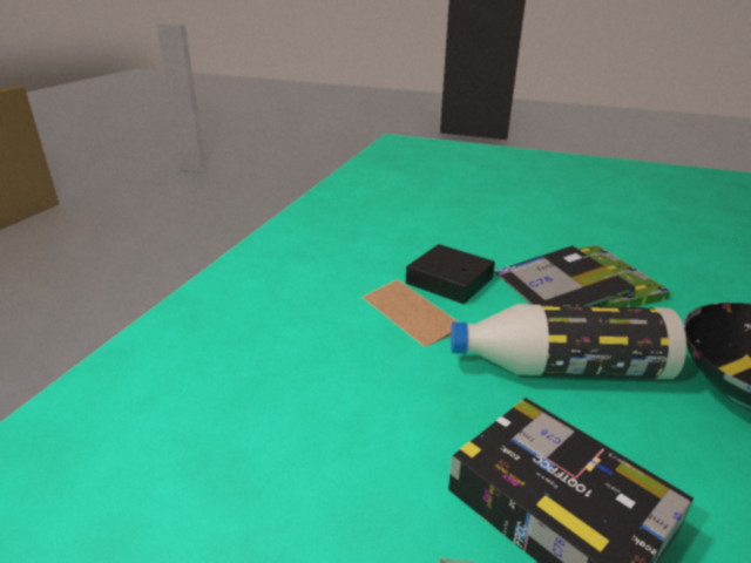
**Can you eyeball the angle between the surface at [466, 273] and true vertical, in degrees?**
90 degrees

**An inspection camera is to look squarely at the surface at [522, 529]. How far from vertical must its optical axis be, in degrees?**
90 degrees

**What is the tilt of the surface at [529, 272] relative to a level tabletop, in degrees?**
9 degrees

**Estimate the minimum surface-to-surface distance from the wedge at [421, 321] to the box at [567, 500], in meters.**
0.135 meters

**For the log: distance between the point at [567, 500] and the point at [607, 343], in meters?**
0.173 meters

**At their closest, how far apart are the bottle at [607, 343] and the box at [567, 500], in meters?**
0.053 meters

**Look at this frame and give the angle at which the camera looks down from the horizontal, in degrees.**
30 degrees

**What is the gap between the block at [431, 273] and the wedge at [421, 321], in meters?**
0.010 meters

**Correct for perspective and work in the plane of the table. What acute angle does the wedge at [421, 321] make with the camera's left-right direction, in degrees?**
55 degrees

